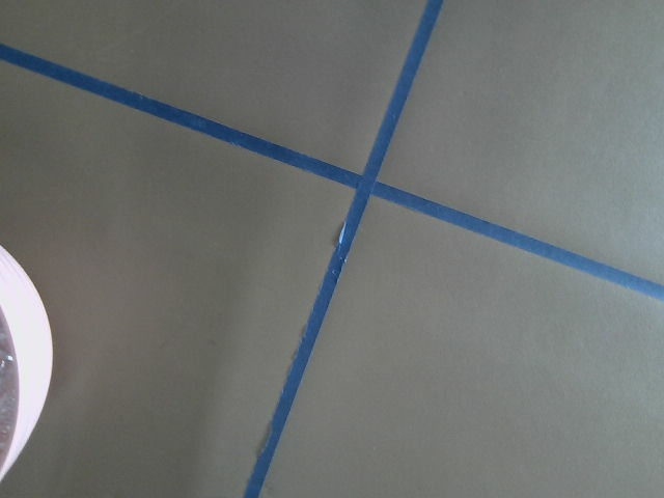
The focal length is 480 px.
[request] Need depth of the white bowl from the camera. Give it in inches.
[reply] 9.8 inches
